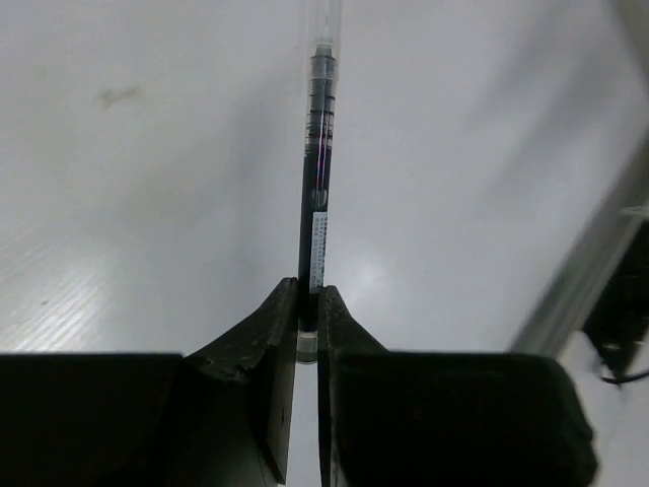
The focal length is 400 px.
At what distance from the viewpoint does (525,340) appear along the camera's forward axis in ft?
1.363

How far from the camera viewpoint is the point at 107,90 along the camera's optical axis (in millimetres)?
254

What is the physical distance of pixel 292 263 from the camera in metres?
0.305

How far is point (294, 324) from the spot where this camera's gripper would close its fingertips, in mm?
48

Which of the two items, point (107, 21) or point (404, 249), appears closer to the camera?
point (107, 21)

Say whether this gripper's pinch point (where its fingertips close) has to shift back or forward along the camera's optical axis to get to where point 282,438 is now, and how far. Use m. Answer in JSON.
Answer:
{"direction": "back", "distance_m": 0.071}

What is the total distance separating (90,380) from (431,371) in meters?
0.028

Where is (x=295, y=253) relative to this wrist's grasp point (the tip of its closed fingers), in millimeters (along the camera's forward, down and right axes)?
(157, -12, -16)

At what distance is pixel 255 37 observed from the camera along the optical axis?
30.0 centimetres

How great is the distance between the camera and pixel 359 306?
0.329 m

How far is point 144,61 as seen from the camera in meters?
0.265

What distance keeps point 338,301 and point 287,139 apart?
214 millimetres

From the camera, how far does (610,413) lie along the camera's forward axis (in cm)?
46.8

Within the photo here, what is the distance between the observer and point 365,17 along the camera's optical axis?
345 mm

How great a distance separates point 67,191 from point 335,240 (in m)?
0.187

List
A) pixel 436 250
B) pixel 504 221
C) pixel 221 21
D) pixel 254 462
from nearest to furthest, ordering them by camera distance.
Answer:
pixel 254 462 → pixel 221 21 → pixel 436 250 → pixel 504 221

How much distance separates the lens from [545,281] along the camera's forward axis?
0.432 meters

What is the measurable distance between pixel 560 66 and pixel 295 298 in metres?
0.493

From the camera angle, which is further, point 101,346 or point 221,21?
point 221,21

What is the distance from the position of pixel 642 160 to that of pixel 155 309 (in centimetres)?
62.3

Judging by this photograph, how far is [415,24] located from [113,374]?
41.3 cm

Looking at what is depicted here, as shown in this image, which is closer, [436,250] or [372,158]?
[372,158]

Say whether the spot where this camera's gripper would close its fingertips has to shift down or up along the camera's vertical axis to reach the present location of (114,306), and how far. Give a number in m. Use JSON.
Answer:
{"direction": "down", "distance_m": 0.021}

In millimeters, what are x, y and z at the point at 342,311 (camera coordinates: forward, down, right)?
(110, 18, 5)

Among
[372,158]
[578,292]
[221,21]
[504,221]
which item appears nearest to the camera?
[221,21]

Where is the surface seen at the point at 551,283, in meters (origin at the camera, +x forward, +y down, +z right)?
(0.437, 0.040, 0.250)

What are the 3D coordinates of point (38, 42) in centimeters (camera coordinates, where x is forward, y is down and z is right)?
(23.9, -12.4, -17.4)
